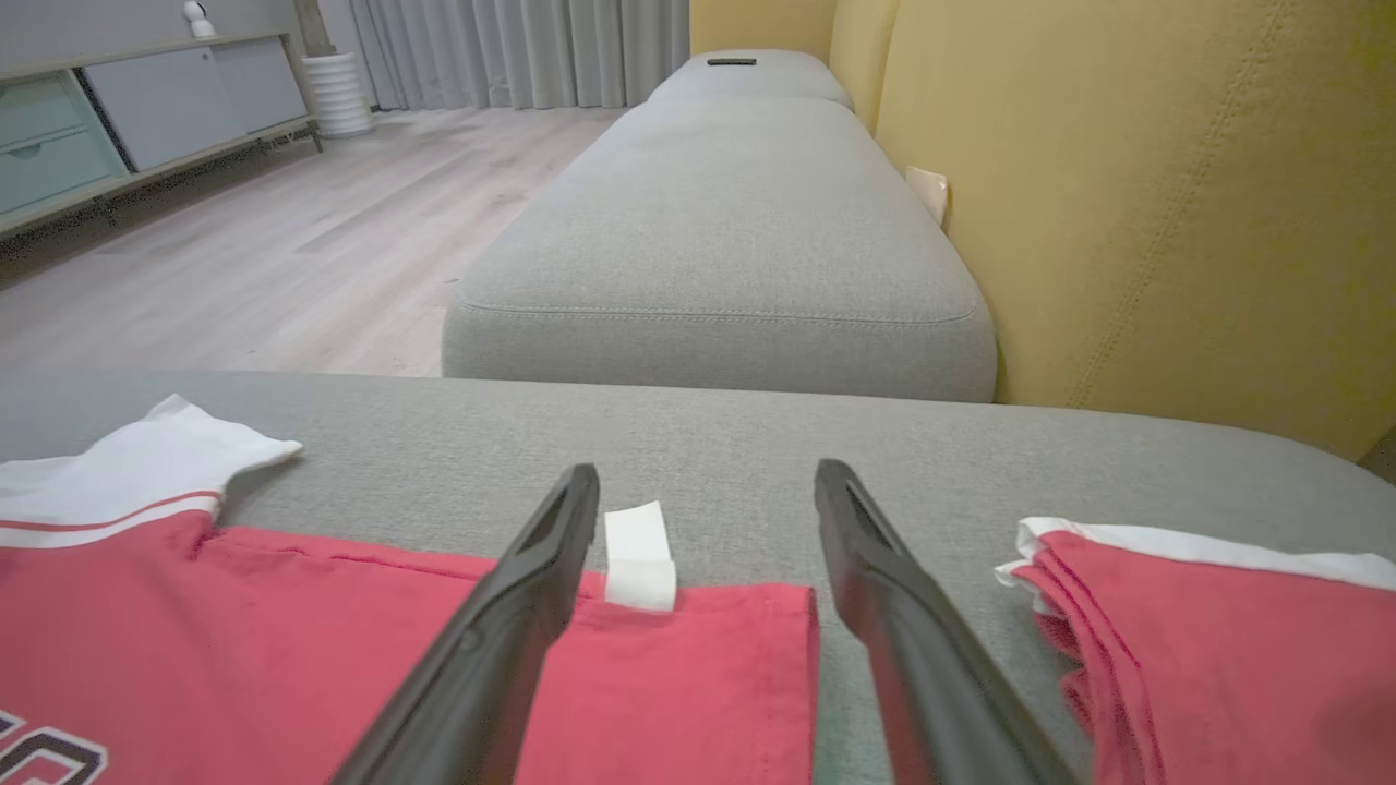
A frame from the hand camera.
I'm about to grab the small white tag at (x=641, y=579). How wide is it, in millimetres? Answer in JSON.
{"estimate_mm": 25}
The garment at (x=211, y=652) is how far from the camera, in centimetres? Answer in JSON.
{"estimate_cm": 18.6}
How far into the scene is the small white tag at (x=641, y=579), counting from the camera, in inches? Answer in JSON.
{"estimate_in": 8.2}
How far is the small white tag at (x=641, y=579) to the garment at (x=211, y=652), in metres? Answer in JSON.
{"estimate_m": 0.156}
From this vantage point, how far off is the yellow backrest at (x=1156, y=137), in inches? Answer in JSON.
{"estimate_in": 14.1}
